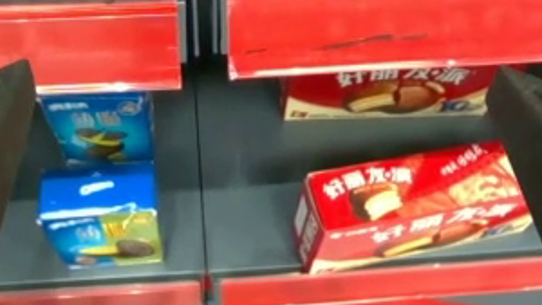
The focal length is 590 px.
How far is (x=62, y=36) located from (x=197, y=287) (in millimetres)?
366

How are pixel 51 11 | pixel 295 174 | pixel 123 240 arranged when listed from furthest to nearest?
1. pixel 295 174
2. pixel 123 240
3. pixel 51 11

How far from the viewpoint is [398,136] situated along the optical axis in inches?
25.08

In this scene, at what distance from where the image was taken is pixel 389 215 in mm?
493

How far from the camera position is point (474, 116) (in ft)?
2.136

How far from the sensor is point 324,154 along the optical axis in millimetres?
620

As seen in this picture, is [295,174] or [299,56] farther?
[295,174]

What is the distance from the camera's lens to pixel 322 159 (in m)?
0.617

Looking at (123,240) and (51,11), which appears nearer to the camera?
(51,11)

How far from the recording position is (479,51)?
0.255 meters

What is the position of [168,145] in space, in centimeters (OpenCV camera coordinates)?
(-10.7, -0.8, 61.1)

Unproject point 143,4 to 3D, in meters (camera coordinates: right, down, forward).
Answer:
(-0.051, -0.059, 0.230)

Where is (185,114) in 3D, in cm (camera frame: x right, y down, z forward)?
(-9.2, -4.1, 62.8)

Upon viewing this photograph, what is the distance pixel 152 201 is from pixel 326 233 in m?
0.141

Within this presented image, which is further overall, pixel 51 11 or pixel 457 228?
pixel 457 228

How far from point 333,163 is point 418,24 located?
376 mm

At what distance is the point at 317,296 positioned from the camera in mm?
581

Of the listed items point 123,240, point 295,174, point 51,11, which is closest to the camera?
point 51,11

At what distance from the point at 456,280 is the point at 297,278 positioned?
0.155 meters

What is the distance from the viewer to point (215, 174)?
1.967ft

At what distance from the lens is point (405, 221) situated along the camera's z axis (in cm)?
49.9

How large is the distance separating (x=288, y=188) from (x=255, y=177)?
0.112 feet

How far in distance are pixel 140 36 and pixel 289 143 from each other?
1.298 feet
